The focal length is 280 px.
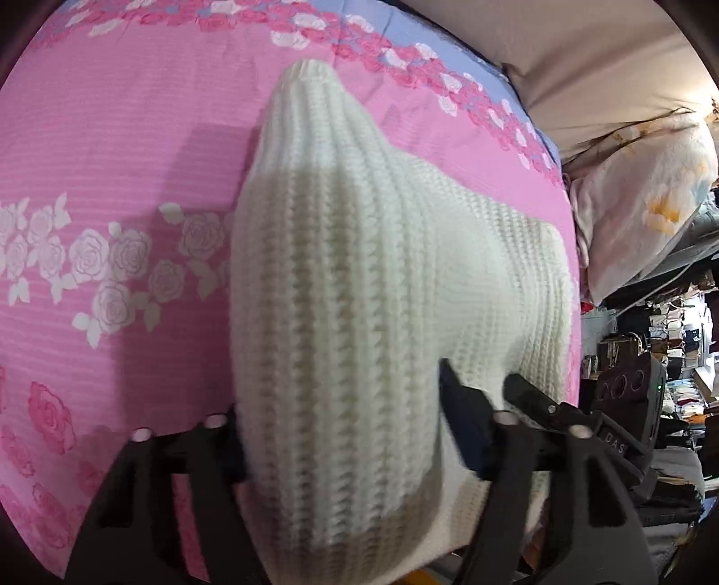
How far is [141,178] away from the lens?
0.389ft

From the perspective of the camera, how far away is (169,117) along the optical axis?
127 millimetres

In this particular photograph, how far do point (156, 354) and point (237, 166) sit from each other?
0.403 feet

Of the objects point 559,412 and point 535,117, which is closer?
point 559,412

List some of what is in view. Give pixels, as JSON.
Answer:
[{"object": "pale patterned pillow", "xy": [647, 203]}, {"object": "blue floral border band", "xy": [485, 77]}, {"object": "pink rose-patterned bedspread", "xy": [104, 149]}]

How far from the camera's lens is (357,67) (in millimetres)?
216

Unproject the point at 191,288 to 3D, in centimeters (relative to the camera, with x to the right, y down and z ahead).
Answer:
(-9.1, -0.3, 13.2)

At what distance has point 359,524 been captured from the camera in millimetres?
66

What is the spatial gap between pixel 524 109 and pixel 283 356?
26.07 inches

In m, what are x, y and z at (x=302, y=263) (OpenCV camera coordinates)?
(-0.015, -0.008, 0.073)

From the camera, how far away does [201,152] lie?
0.140 meters

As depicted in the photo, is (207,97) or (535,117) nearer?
(207,97)

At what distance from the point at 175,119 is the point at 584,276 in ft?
2.765

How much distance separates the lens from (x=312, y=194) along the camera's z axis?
7.5cm

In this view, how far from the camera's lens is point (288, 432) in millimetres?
69

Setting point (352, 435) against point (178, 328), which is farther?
point (178, 328)

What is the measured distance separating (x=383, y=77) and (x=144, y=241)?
0.909ft

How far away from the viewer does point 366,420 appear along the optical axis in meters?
0.071
